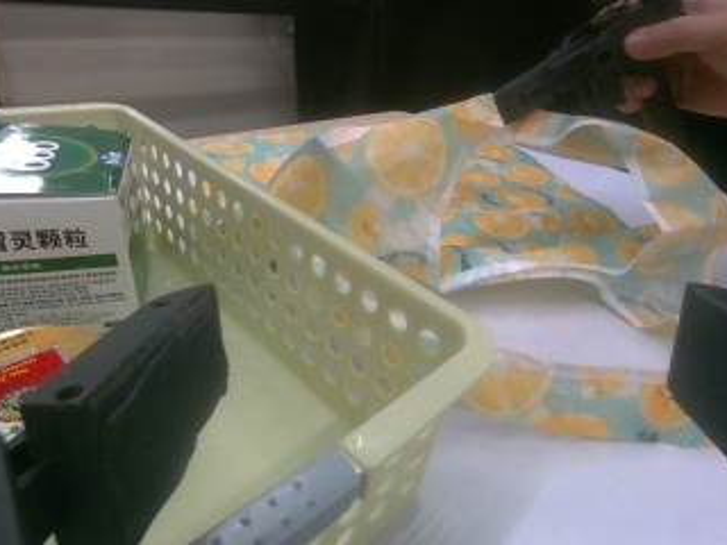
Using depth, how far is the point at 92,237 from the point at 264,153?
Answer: 27.5 centimeters
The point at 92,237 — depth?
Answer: 22.7 centimeters
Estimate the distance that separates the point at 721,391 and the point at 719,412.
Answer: 0.4 centimeters
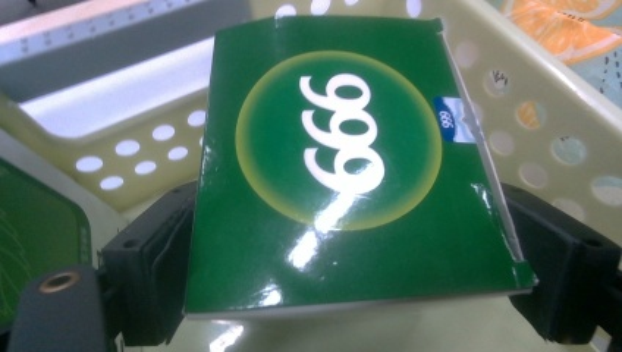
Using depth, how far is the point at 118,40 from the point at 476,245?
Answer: 11.7 centimeters
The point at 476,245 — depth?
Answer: 7.3 centimeters
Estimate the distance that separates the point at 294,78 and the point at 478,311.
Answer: 12.4 centimeters
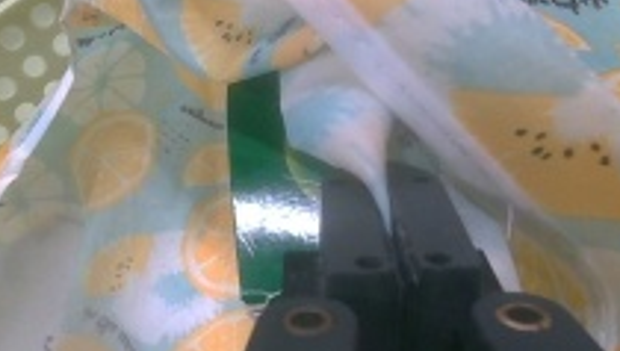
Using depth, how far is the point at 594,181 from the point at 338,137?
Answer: 4.9 centimeters
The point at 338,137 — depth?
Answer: 12.4 centimeters
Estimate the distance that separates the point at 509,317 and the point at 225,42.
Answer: 10.1 centimeters
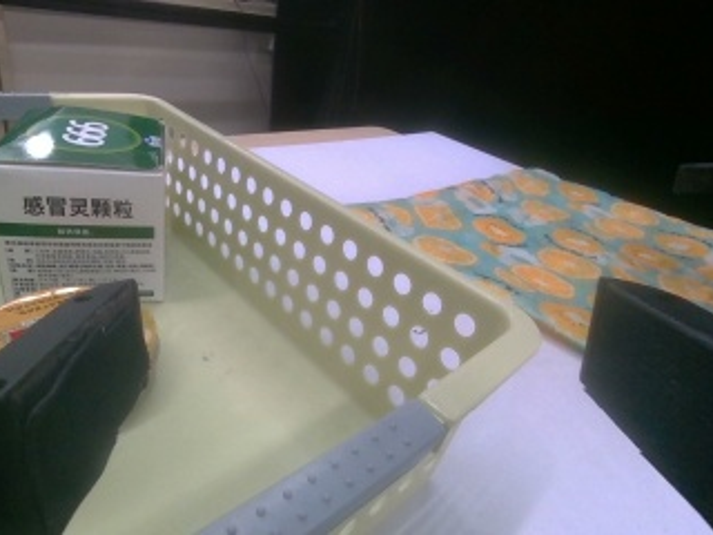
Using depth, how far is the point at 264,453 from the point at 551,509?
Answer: 12.1 centimeters
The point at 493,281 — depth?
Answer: 35.8 centimeters
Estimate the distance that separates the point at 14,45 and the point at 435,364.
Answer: 154.0 centimeters
